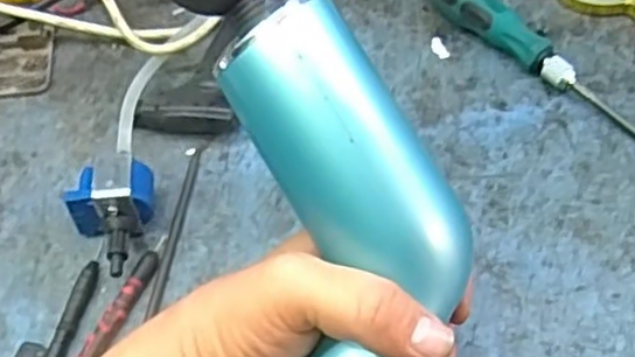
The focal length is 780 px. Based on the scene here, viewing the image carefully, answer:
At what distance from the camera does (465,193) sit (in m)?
0.44

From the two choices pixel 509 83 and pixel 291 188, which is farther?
pixel 509 83

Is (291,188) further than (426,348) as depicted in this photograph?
Yes

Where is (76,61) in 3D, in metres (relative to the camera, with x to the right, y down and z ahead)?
(-0.156, -0.076, 0.512)

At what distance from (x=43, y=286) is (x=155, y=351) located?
140 mm

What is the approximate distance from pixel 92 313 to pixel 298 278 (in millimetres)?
168

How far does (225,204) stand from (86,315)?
0.310ft

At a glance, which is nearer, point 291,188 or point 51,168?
point 291,188

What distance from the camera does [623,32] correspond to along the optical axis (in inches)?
20.04

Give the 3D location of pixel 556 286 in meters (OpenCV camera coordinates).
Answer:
(0.125, 0.056, 0.399)

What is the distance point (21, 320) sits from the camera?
15.90 inches

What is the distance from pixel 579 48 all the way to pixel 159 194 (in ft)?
0.93

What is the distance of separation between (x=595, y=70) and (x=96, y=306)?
1.091 ft

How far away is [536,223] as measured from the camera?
42.1 cm

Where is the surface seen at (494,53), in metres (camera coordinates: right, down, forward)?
(0.115, -0.081, 0.502)

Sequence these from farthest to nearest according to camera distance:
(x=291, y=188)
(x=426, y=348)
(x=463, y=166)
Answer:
(x=463, y=166)
(x=291, y=188)
(x=426, y=348)

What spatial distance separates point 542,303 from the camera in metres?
0.39

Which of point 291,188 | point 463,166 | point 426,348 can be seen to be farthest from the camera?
point 463,166

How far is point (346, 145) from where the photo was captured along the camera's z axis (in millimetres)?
282

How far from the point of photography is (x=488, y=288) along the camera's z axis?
0.40 m

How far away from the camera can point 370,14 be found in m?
0.53

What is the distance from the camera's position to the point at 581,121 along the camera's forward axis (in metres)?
0.46

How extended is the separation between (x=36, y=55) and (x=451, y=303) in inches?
13.31
